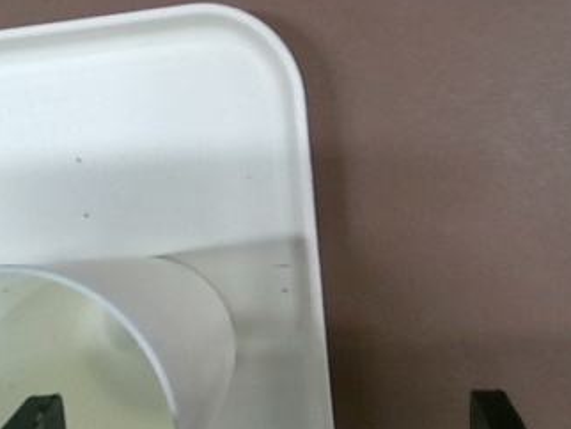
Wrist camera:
Left or right of the claw is the tray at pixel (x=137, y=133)? Answer in a sentence. Answer: With the gripper as reference, the tray sits to the left.
teleop check: sideways distance from claw to the cup? Answer in a sentence. Answer: The lateral shift required before the jaws line up with the cup is 2.2cm left.
Given the wrist camera frame, should the end effector be moved up or down to point directly at the tray? Answer in a sentence. Answer: From the wrist cam's viewpoint, getting the tool on the tray means going up.
